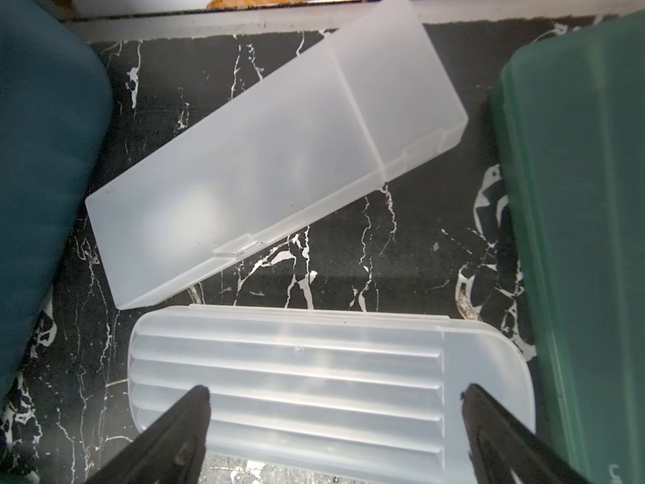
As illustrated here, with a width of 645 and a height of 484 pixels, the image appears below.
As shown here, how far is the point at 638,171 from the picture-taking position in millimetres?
100

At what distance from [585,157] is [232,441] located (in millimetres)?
220

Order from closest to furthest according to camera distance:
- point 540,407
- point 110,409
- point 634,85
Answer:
point 634,85
point 540,407
point 110,409

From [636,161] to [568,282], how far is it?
5.1cm

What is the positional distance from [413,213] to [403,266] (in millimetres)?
28

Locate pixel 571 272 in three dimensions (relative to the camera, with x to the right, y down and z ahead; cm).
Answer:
(10.3, 1.2, 10.6)

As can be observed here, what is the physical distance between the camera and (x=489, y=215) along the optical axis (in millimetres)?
137

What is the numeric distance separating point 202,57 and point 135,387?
0.202 m

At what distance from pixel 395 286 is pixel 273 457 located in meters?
0.112

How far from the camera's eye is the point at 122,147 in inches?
7.98

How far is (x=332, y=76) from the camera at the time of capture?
13.2 cm

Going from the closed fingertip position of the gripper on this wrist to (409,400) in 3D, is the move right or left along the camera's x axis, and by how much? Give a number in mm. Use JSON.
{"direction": "right", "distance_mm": 38}

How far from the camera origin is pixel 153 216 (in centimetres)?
16.3

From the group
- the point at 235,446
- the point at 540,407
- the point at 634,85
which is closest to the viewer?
the point at 634,85

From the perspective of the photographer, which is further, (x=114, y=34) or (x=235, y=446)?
(x=114, y=34)

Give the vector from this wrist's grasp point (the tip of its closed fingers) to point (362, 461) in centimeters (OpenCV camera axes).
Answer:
(1.5, 5.3, 4.2)

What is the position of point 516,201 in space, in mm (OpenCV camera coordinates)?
(92, -18, 123)

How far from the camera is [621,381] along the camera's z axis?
3.90 inches

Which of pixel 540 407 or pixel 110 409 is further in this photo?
pixel 110 409

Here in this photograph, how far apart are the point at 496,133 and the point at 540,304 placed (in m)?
0.081

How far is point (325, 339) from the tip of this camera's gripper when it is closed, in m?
0.049

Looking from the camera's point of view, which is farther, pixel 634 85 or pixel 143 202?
pixel 143 202

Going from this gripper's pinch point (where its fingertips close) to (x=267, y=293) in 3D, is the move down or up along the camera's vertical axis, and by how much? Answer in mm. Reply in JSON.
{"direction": "up", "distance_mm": 22}

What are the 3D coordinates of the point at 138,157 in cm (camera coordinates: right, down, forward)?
(-12.9, -5.5, 19.9)

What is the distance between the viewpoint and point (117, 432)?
0.196 m

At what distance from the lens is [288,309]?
0.534ft

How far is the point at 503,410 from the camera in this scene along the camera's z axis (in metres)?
0.076
